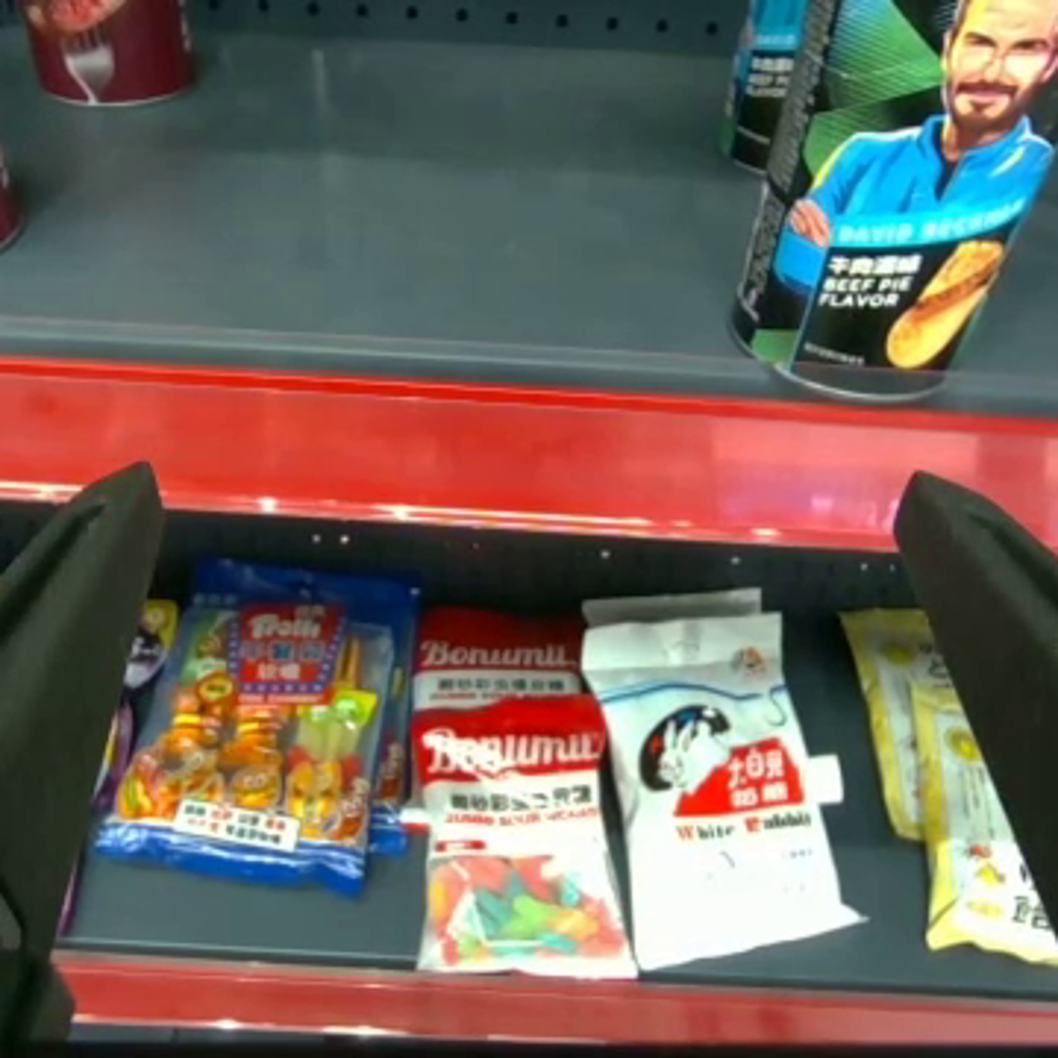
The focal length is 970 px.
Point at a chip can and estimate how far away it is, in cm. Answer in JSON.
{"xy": [938, 86], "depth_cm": 20.9}
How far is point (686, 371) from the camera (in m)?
0.260
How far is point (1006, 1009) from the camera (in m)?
0.553
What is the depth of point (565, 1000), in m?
0.546
